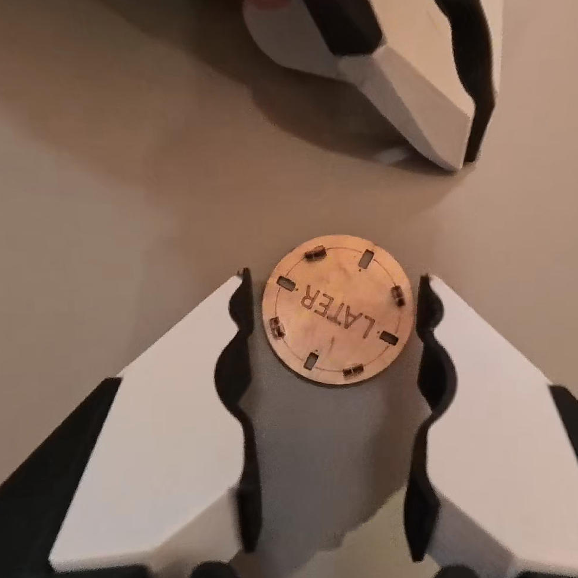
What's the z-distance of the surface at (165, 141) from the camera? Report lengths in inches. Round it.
Roughly 7 inches.
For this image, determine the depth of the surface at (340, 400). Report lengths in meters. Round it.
Somewhere near 0.17 meters.
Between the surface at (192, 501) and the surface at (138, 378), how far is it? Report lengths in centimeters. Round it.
Around 3 centimeters.
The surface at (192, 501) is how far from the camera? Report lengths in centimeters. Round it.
That's 7 centimeters.
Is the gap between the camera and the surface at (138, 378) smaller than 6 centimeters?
No.
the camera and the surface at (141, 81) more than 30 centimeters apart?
No.
